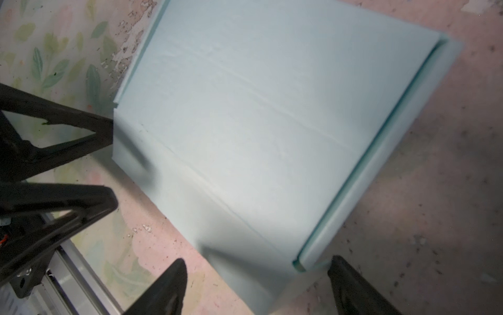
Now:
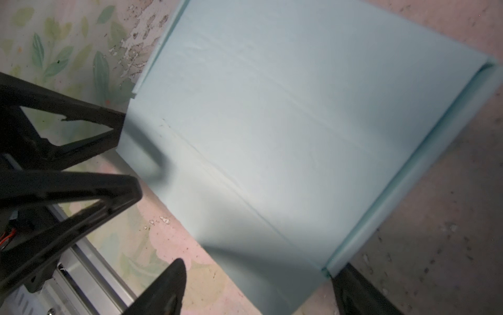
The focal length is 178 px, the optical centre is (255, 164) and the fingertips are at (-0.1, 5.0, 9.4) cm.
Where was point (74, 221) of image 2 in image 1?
[46, 231]
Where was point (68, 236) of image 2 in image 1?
[41, 245]
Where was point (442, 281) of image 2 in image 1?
[411, 296]
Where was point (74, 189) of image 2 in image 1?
[44, 201]
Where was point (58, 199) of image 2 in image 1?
[28, 210]
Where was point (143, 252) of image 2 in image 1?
[126, 260]
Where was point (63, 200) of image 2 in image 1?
[34, 211]
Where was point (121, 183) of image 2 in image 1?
[95, 193]
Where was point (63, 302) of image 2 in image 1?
[49, 308]
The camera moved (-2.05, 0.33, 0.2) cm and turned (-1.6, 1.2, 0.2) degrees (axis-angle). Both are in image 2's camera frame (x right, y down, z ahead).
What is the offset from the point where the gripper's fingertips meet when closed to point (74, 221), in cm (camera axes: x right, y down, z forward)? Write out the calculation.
Same point in image 1: (46, 231)
Lens distortion: small
Without the rotation = (46, 231) rotated by (1.6, -1.2, -0.2) degrees = (39, 228)
Parallax in x = 39 - 74 = -35 px
Pixels from centre = 39 - 255 = -216 px
Depth = (focal length * move right - pixels from centre * move ahead) / parallax = (178 * (-2.05) - (-216) * 0.2) / (-35) = (-364.9 - (-43.2)) / (-35) = -321.7 / (-35) = 9.2 cm
Right of the camera: about -9.4 cm
Down from the camera: about 2.8 cm
Offset = (right, down, depth) - fingertips = (-9.4, 2.8, 9.2) - (-0.1, 5.0, 9.4) = (-9.3, -2.2, -0.2) cm
Between the fingers? no
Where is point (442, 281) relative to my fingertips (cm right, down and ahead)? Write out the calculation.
Same point in image 1: (411, 296)
Lens distortion: small
Without the rotation = (411, 296) rotated by (1.6, -1.2, -0.2) degrees = (402, 286)
Parallax in x = 402 - 442 = -40 px
Pixels from centre = 402 - 255 = 147 px
Depth = (focal length * move right - pixels from centre * move ahead) / parallax = (178 * (-2.05) - 147 * 0.2) / (-40) = (-364.9 - 29.4) / (-40) = -394.3 / (-40) = 9.9 cm
Right of the camera: about 10.5 cm
Down from the camera: about 6.1 cm
Offset = (right, down, depth) - fingertips = (10.5, 6.1, 9.9) - (-0.1, 5.0, 9.4) = (10.6, 1.1, 0.5) cm
Between the fingers? no
